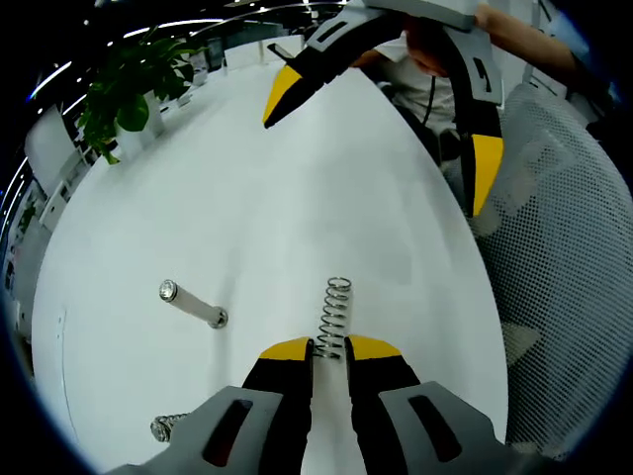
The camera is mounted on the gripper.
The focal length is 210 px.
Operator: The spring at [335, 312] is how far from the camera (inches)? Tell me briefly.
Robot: Roughly 5.3 inches from the viewpoint.
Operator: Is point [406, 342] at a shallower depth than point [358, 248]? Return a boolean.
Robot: true
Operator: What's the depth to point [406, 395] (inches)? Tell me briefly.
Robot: Around 1.9 inches.
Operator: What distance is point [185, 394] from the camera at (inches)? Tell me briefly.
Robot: Depth: 3.8 inches.
